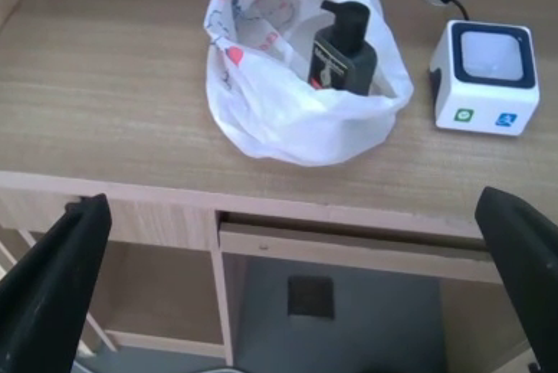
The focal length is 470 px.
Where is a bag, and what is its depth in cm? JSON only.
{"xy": [296, 124], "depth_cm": 43.1}
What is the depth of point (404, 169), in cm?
50.3
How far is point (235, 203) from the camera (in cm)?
48.4
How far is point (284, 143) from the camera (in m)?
0.453
